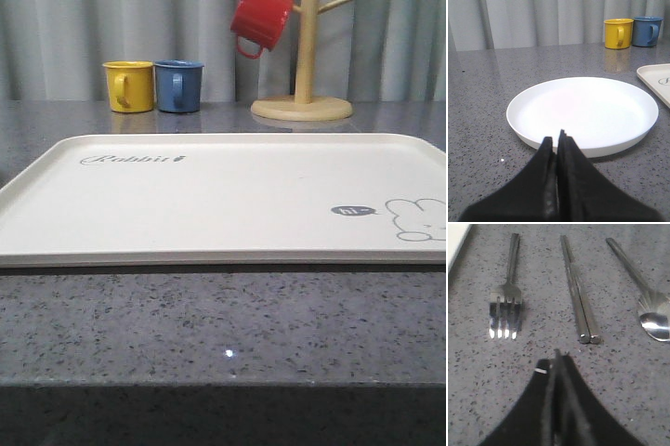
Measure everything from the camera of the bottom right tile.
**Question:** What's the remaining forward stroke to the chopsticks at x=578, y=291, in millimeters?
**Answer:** About 160 mm

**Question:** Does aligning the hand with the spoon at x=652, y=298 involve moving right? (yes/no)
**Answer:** Yes

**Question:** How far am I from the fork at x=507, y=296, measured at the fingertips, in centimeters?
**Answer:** About 13.8 cm

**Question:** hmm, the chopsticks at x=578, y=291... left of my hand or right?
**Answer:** Right

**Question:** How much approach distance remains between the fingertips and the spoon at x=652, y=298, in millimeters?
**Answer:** About 161 mm

